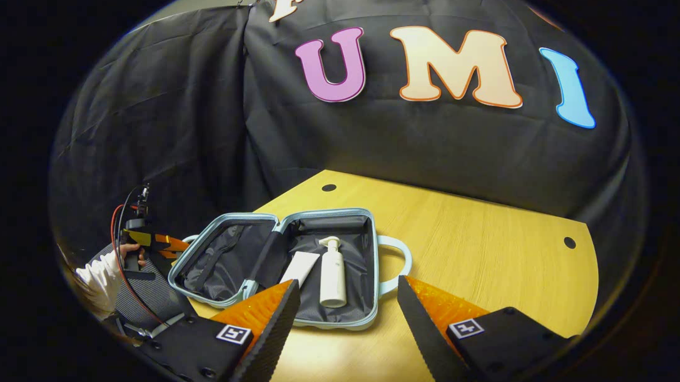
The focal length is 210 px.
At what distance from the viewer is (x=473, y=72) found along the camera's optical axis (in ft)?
1.209

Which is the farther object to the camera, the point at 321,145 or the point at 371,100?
the point at 321,145

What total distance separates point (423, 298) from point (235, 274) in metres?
0.382

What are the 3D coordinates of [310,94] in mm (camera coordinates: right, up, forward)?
(-119, 434, 704)

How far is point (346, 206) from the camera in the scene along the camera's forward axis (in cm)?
63.6

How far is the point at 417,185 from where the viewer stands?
2.215 ft

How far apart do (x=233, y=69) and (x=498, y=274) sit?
1.353 metres

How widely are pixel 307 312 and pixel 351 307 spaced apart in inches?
3.31

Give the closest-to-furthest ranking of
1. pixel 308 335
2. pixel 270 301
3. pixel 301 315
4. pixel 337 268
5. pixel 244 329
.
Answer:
pixel 244 329, pixel 270 301, pixel 308 335, pixel 301 315, pixel 337 268

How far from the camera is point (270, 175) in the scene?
103.6 centimetres

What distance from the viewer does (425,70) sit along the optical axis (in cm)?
45.0

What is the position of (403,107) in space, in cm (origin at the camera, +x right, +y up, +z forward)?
(19.4, 29.9, 55.2)

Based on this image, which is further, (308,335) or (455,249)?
(455,249)

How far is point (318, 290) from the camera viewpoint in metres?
0.351

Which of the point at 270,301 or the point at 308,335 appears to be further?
the point at 308,335

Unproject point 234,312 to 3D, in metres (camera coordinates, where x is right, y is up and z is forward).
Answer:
(-0.062, -0.079, 0.083)

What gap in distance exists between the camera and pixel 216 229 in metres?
0.481

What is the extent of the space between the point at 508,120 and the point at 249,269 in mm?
780

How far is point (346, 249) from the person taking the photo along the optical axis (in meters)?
0.446

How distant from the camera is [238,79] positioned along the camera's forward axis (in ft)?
2.551

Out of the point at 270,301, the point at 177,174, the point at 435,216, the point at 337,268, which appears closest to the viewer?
the point at 270,301

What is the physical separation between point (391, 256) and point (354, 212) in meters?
0.152

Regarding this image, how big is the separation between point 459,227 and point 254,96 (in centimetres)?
106.7
